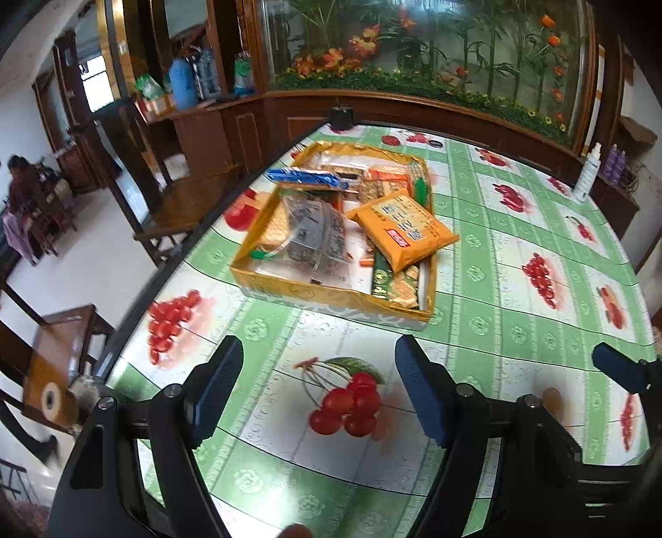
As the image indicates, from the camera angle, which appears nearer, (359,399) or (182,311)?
(359,399)

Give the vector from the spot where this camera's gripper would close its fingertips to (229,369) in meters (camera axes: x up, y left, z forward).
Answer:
(-0.004, 0.035, -0.039)

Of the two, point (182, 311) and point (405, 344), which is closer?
point (405, 344)

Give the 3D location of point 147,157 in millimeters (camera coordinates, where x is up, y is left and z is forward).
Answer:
(932, 1407, 1593)

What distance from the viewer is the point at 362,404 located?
179mm

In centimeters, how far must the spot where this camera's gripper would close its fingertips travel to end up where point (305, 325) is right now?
10.2

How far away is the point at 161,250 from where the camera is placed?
0.904 metres

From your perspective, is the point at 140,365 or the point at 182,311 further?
the point at 182,311

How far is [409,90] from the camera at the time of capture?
961 millimetres

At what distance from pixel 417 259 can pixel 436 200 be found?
7.09 inches

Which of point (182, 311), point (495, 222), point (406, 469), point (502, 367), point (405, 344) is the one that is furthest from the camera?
point (495, 222)

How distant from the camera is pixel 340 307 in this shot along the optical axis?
0.718 ft

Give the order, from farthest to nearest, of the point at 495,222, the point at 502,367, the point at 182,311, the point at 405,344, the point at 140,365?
the point at 495,222, the point at 182,311, the point at 140,365, the point at 502,367, the point at 405,344

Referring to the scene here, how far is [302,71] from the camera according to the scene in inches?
41.10

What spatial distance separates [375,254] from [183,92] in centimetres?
163.1

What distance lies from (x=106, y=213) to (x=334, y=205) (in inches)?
108.88

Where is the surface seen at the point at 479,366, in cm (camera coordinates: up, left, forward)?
(-8.6, -14.5, 18.6)

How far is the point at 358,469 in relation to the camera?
145 millimetres

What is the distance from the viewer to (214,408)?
0.244 feet

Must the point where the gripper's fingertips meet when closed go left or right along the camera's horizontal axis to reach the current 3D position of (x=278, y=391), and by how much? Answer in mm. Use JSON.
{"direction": "left", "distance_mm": 33}

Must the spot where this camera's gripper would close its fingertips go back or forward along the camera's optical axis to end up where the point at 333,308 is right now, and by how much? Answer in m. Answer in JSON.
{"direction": "forward", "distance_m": 0.092}

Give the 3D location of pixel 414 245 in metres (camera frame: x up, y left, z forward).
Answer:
(0.023, -0.085, 0.216)

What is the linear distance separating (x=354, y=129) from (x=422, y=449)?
64.0 cm

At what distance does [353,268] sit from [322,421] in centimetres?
15.6

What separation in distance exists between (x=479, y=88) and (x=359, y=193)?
120.7 cm

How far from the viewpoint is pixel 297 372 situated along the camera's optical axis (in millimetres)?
201

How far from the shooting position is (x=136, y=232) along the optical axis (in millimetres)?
777
